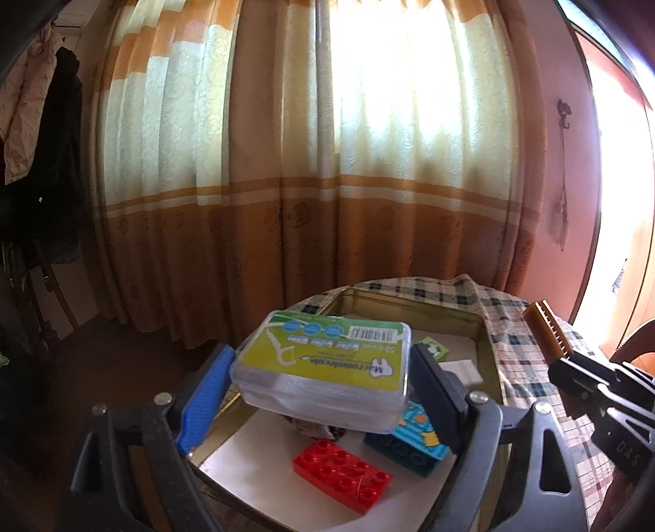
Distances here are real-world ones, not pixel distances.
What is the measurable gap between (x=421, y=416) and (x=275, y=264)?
0.666 meters

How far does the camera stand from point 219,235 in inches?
31.03

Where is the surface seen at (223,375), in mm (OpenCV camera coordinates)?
(-42, 41, 97)

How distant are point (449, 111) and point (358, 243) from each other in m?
0.485

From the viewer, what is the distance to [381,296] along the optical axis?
1.066 feet

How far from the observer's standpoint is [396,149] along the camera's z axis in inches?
23.12

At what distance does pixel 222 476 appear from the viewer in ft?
0.417

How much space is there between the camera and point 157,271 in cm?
91.9

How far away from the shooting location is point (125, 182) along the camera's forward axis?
81.6cm

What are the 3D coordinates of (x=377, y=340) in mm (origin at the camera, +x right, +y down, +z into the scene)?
(26, 27, 108)

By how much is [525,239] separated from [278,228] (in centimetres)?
74.4

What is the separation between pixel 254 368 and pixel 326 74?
29.51 inches

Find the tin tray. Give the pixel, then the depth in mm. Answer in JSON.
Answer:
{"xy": [489, 348], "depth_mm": 216}

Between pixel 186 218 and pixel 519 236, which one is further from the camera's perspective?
pixel 186 218

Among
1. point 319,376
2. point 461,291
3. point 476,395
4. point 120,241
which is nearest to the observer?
point 476,395

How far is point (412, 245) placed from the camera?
68.4 centimetres

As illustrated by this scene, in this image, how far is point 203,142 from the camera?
677 mm
